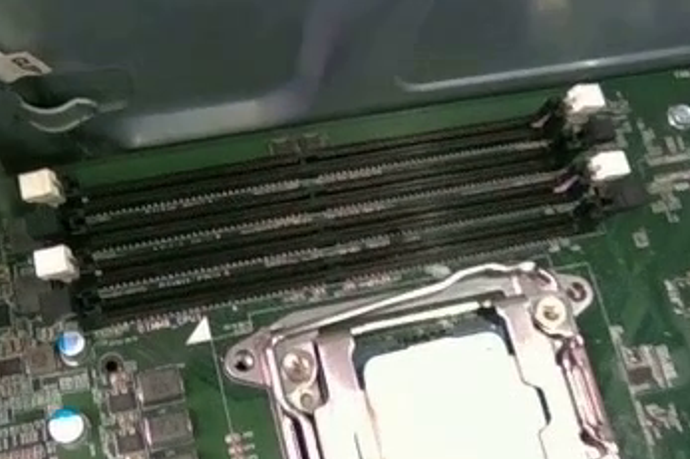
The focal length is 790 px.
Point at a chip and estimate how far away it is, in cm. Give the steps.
Location: (170, 428)
Edges: (143, 434), (190, 425)
Size in the image = √((190 - 143)² + (434 - 425)²) = 48 px
Physical size ≈ 1.1 cm
Depth = focal length × physical size / size in the image = 790 × 1.1 / 48 = 18.1 cm
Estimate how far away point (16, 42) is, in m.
0.165
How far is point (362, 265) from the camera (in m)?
0.209
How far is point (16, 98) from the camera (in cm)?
18.1
